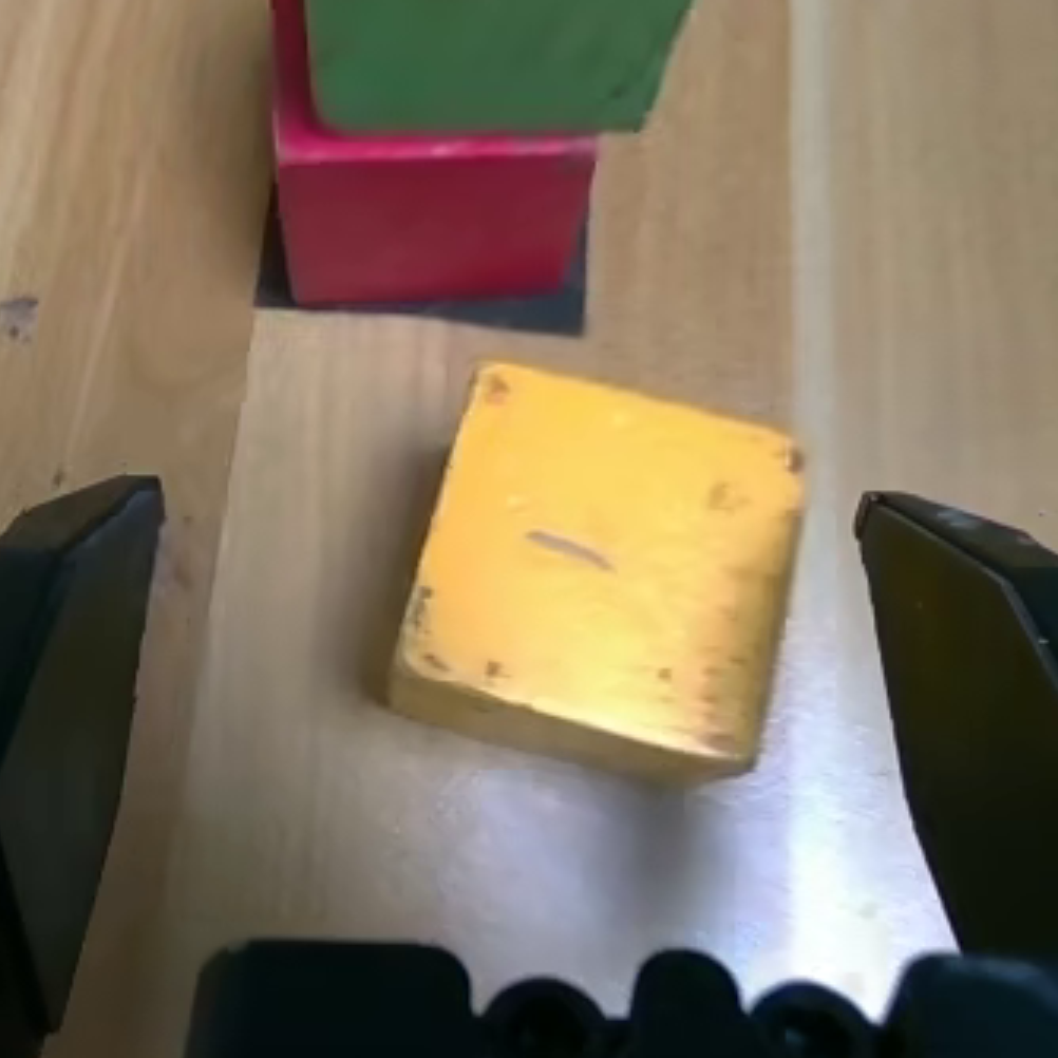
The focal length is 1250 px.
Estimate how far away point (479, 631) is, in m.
0.13
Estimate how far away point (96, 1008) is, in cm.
15.3
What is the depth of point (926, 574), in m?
0.11
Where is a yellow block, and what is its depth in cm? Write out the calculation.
Pixel: (597, 571)
Edge pixels: (428, 530), (783, 612)
Span in the image = √((783 − 428)² + (612 − 530)²) = 364 px
Real span ≈ 3.9 cm
Distance = focal length × real span ÷ span in the image = 1250 × 3.9 ÷ 364 = 13.4 cm
